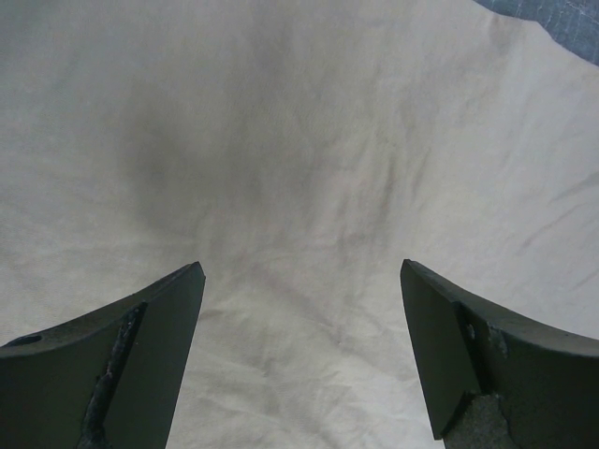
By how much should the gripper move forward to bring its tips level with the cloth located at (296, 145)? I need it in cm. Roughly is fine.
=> 7 cm
